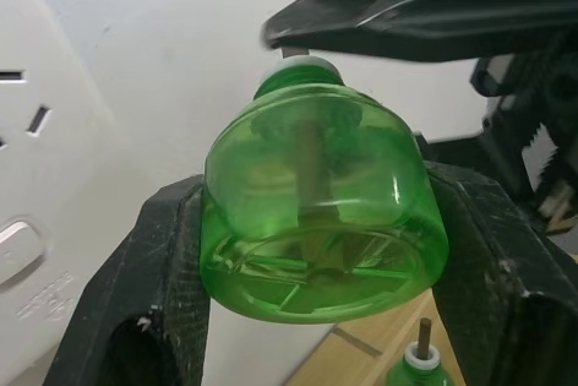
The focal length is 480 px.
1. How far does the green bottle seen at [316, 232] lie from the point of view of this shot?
approximately 74 mm
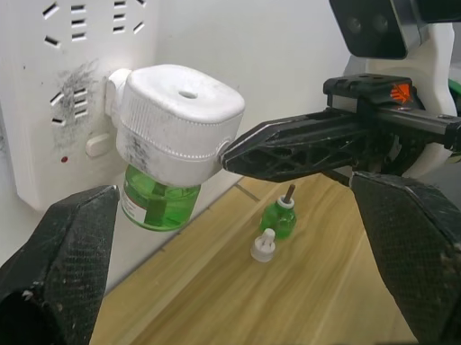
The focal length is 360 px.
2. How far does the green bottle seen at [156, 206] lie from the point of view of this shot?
approximately 176 mm
